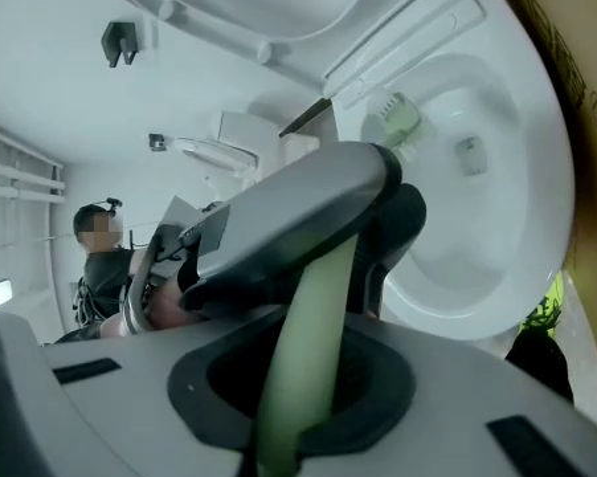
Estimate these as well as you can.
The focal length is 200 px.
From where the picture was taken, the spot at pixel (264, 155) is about 1055 millimeters away.
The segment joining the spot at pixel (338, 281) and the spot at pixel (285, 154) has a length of 1215 millimeters.
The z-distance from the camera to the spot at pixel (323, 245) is 78 millimeters.
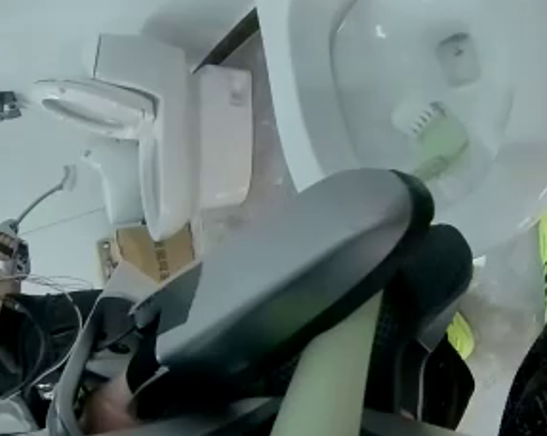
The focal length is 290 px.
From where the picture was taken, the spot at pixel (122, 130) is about 1221 millimeters away.
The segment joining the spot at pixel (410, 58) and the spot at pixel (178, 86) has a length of 886 millimeters.
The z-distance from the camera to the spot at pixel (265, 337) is 89 millimeters.
